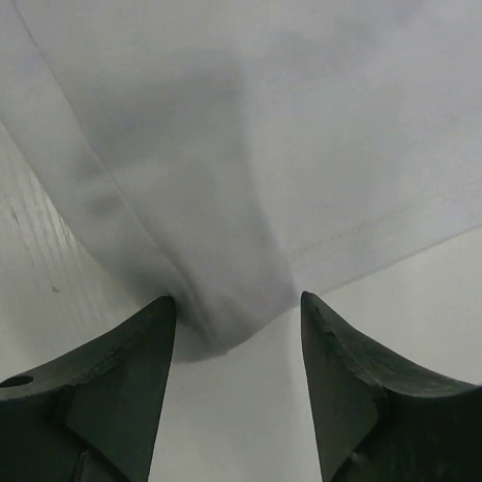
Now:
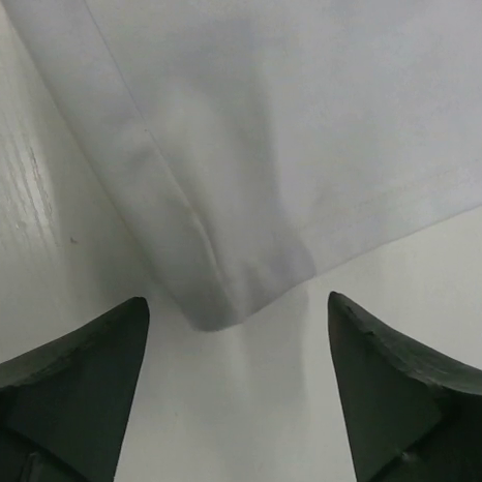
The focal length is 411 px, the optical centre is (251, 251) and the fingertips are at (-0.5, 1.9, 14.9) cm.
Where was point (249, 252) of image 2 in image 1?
[226, 287]
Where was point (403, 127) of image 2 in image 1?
[373, 164]
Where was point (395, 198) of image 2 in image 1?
[370, 230]
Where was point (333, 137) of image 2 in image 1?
[303, 176]
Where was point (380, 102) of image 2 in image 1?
[347, 142]
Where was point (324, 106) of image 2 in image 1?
[291, 148]
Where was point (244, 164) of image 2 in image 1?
[214, 206]
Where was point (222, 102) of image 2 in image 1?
[189, 151]
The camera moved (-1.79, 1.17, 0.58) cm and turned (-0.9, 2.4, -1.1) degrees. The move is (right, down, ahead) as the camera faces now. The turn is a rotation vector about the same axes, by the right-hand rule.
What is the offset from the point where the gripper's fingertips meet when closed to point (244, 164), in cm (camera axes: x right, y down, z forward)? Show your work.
Same point in image 1: (214, 206)
Lens distortion: small
Without the rotation = (214, 206) rotated by (0.9, -2.4, 1.1) degrees = (197, 198)
Parallax in x = 197 - 244 = -47 px
Pixels from centre = 197 - 251 = -54 px
Depth = (focal length * move right - pixels from centre * move ahead) / parallax = (411 * (-1.79) - (-54) * 0.58) / (-47) = (-735.69 - (-31.32)) / (-47) = -704.37 / (-47) = 15.0 cm
Right of the camera = (x - centre x) * depth / focal length = (244 - 251) * 15.0 / 411 = -0.3 cm
Down from the camera = (y - centre y) * depth / focal length = (164 - 251) * 15.0 / 411 = -3.2 cm
Offset = (right, down, depth) - fingertips = (-0.3, -3.2, 15.0) - (-0.5, 1.9, 14.9) = (0.2, -5.1, 0.1) cm
If I closed now, would that point be between the fingertips? no
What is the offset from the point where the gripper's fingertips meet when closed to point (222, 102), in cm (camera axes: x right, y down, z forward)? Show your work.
Same point in image 1: (189, 151)
Lens distortion: small
Without the rotation = (189, 151) rotated by (0.9, -2.4, 1.1) degrees = (173, 142)
Parallax in x = 173 - 222 = -49 px
Pixels from centre = 173 - 251 = -78 px
Depth = (focal length * move right - pixels from centre * move ahead) / parallax = (411 * (-1.79) - (-78) * 0.58) / (-49) = (-735.69 - (-45.24)) / (-49) = -690.45 / (-49) = 14.1 cm
Right of the camera = (x - centre x) * depth / focal length = (222 - 251) * 14.1 / 411 = -1.0 cm
Down from the camera = (y - centre y) * depth / focal length = (102 - 251) * 14.1 / 411 = -5.1 cm
Offset = (right, down, depth) - fingertips = (-1.0, -5.1, 14.1) - (-0.5, 1.9, 14.9) = (-0.5, -7.0, -0.8) cm
If I closed now, would that point be between the fingertips? no
